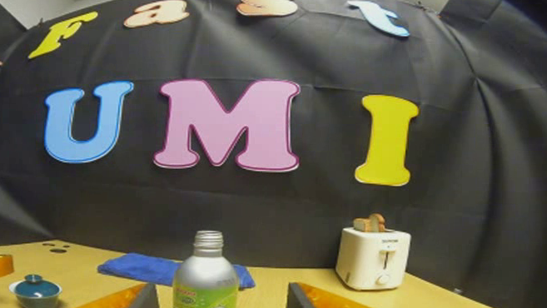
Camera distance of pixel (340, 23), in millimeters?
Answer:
731 millimeters
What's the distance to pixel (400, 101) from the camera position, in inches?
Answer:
27.3 inches
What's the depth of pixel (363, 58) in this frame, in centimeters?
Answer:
71.3 centimeters
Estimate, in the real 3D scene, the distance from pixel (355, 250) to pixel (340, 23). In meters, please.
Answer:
0.735 meters
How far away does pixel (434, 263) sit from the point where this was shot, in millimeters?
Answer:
656 millimeters
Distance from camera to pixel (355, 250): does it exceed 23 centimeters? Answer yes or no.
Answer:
yes
